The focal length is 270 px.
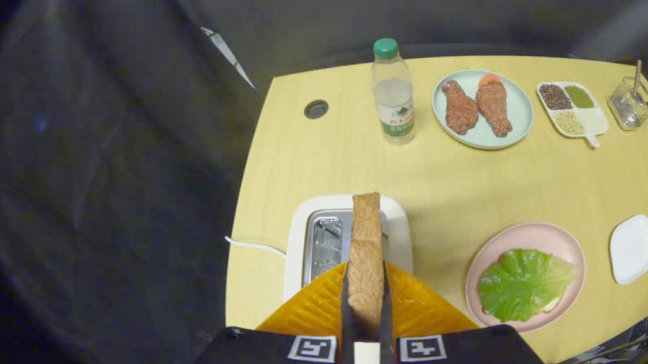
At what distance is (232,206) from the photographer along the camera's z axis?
81.1cm

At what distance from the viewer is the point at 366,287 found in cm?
10.8

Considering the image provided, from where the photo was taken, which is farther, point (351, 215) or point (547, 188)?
point (547, 188)

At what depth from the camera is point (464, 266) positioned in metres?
0.349

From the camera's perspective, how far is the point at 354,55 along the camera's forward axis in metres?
0.684

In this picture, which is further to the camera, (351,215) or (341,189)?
(341,189)

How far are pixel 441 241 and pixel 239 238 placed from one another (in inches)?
14.60

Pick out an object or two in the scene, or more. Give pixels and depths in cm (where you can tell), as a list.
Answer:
- white toaster (313,240): 27.0 cm
- leafy greens (525,281): 27.2 cm
- pale blue-green plate (521,121): 40.2 cm
- clear plastic bottle (393,92)
- pink plate (561,240): 28.3 cm
- tabletop (464,182): 41.0 cm

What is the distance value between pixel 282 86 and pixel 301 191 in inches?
14.42

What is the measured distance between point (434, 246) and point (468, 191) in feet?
0.399

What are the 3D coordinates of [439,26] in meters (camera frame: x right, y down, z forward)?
(0.284, -0.467, 0.539)

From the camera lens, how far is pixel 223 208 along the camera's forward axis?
2.540ft

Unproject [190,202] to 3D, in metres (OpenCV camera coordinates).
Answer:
(-0.362, 0.070, 0.661)

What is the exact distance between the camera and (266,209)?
1.673ft

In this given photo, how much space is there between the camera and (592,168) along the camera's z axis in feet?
1.038

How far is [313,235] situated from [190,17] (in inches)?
27.50

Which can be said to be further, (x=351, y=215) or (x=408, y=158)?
(x=408, y=158)

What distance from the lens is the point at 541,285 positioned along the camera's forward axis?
0.849 feet
